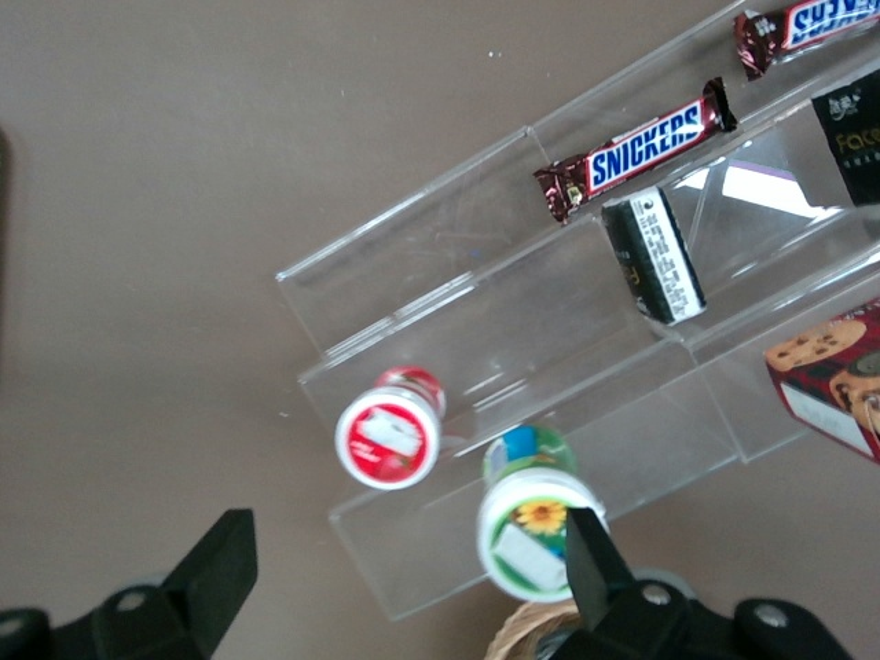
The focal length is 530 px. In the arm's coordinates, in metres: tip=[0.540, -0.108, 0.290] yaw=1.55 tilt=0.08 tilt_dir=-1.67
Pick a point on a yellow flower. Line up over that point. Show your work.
Yellow flower: pixel (542, 516)
Going straight down, the gripper lands at: (464, 351)
Gap right in the picture ≈ 0.044 m
Gap up in the picture ≈ -0.033 m
Picture right, in the arm's axes = (cos(yaw), sin(yaw)) = (cos(1.55), sin(1.55)) = (0.021, 1.000)
Picture up, in the arm's axes = (-sin(yaw), cos(yaw)) = (-1.000, 0.021)
Move = gap right × picture right + gap up × picture up = 0.044 × (0.021, 1.000) + (-0.033) × (-1.000, 0.021) = (0.034, 0.043) m
Target = tip + move = (0.540, -0.108) + (0.034, 0.043) = (0.574, -0.065) m
Distance to move = √(0.034² + 0.043²) = 0.055 m
Lined up before the move (within 0.02 m)? 0.055 ≥ 0.02, so no
